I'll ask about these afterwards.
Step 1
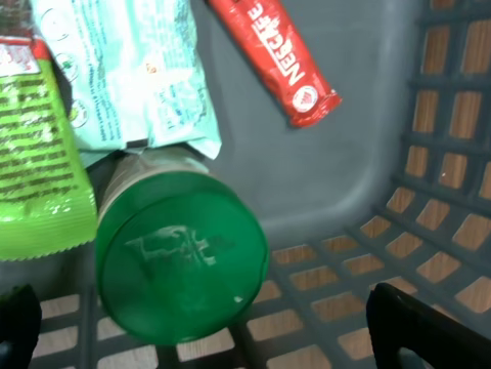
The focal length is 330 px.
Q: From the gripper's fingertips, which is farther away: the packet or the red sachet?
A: red sachet
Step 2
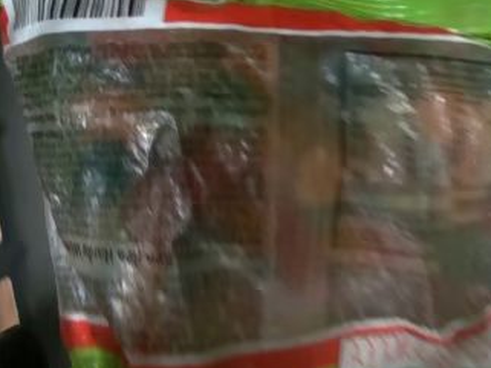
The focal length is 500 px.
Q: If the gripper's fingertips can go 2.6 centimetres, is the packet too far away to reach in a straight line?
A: Yep
